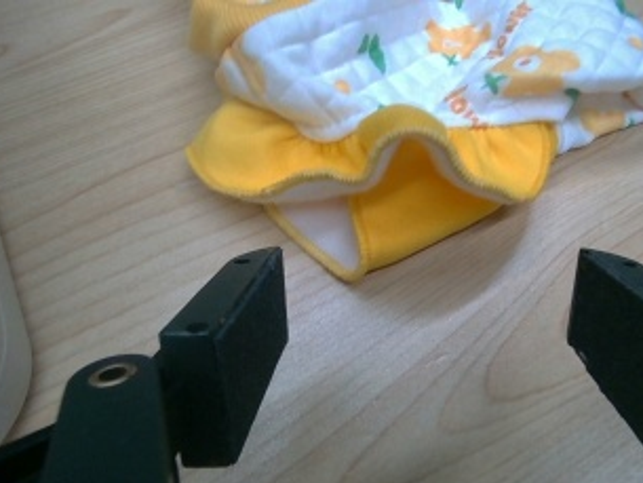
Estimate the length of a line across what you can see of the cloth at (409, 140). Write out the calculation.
True size ~ 13.8 cm
Edges: (195, 140), (591, 140)
Size in the image = 591 - 195 = 396 px
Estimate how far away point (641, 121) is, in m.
0.173
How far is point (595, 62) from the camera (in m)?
0.149
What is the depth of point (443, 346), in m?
0.128
